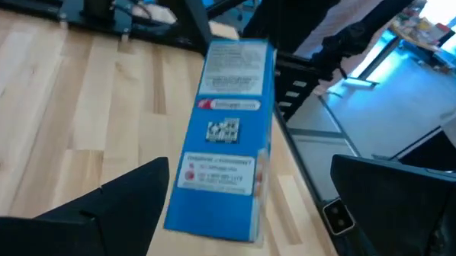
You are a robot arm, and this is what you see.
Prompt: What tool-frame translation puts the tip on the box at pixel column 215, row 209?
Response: The fingertips need to go 16 millimeters left, 19 millimeters down and 4 millimeters back.

